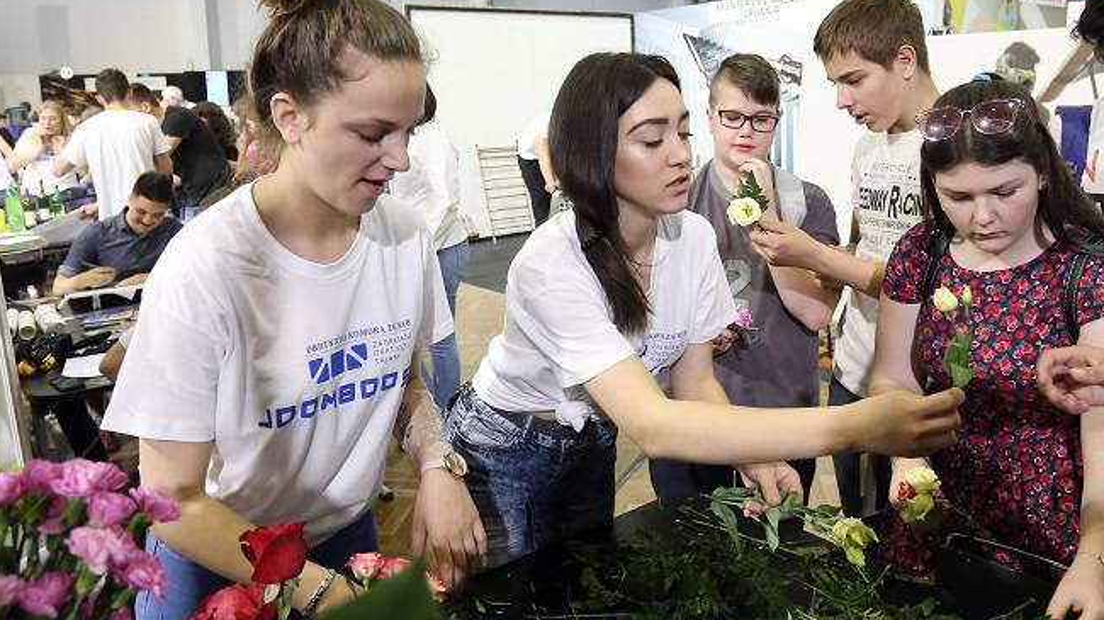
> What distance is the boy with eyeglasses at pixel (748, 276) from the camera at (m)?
approx. 2.244 meters
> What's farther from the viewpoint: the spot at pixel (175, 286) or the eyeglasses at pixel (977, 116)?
the eyeglasses at pixel (977, 116)
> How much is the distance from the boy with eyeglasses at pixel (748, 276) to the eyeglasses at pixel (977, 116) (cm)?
approx. 85.5 centimeters
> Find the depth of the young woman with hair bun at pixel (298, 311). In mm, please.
approx. 1320 millimeters
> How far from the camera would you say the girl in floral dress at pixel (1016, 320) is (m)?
approx. 1.479 meters
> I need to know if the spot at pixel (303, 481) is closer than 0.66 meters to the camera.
no
